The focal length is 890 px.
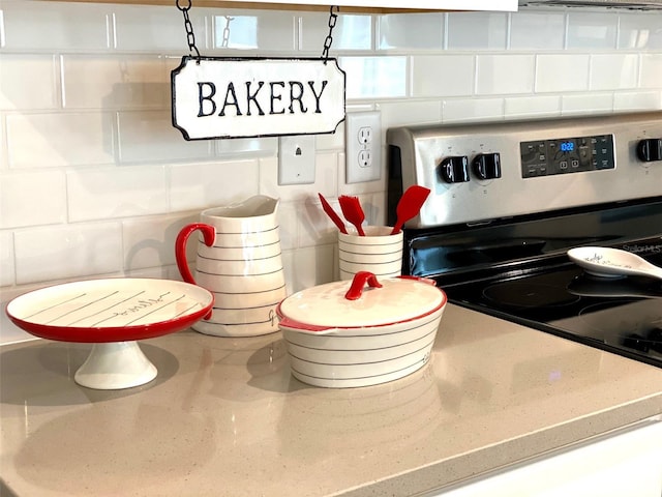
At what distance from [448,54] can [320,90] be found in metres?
0.36

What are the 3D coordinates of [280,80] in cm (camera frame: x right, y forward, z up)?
(-8, 135, 26)

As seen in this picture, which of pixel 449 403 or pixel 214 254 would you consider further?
pixel 214 254

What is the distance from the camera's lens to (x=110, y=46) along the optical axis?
1269mm

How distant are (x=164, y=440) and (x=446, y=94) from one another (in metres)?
0.94

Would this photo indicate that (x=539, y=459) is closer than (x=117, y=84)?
Yes

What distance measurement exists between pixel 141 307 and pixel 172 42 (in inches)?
16.4

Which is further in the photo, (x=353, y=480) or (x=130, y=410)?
(x=130, y=410)

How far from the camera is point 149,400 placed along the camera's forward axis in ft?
3.53

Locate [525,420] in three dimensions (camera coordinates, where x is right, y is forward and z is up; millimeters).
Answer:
(222, 1014, -196)

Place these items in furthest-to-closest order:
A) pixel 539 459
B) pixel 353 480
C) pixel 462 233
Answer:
pixel 462 233, pixel 539 459, pixel 353 480

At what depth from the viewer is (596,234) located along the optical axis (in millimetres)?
1858

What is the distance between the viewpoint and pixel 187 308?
114 centimetres

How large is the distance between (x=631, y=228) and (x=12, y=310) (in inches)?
52.3

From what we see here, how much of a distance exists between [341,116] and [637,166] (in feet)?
2.50

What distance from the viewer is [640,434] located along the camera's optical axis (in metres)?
1.10

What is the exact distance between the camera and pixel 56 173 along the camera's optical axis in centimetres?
126

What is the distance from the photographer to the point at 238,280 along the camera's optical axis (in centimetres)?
130

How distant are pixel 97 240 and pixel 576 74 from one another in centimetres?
109

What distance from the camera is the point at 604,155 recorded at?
5.93ft

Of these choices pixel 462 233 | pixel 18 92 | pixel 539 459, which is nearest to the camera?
pixel 539 459

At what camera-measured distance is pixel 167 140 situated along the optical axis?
1349 millimetres

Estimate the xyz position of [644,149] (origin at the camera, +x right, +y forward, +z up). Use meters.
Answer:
(0.65, 1.86, 0.21)
